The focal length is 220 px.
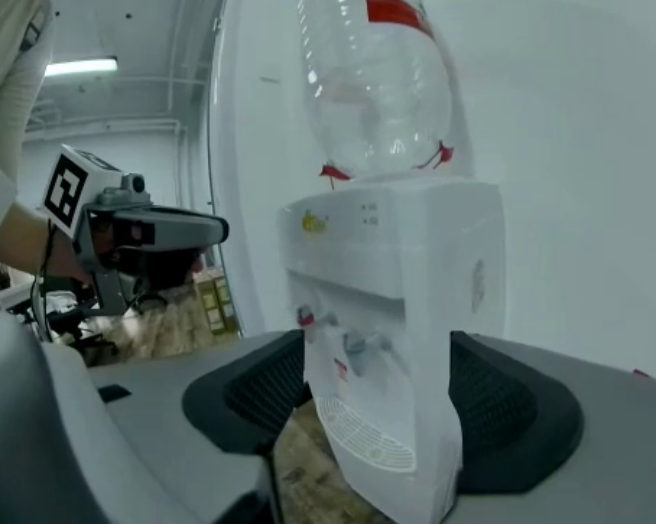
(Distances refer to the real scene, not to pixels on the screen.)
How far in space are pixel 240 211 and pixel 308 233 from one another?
57.3 centimetres

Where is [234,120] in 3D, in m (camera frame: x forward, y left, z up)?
(0.661, 0.346, 0.475)

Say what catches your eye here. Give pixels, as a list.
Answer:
- drip grille [372,443]
- taps [350,350]

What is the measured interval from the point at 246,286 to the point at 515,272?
814mm

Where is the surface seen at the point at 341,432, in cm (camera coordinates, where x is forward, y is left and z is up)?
(35.4, -1.2, -30.8)

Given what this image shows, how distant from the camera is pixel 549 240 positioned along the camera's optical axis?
9.32 inches

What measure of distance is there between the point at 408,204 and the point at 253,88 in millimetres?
846

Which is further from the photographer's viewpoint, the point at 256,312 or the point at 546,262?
the point at 256,312

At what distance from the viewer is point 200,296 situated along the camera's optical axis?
168.3cm

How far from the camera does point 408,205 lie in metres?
0.164

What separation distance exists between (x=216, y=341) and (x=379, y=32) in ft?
6.341

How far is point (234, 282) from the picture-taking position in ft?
2.628

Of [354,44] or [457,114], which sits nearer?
[354,44]

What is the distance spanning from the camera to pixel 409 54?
0.626 ft

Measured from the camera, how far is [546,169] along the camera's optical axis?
211mm

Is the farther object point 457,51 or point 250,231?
point 250,231

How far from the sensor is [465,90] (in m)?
0.268

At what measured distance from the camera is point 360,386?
13.17 inches
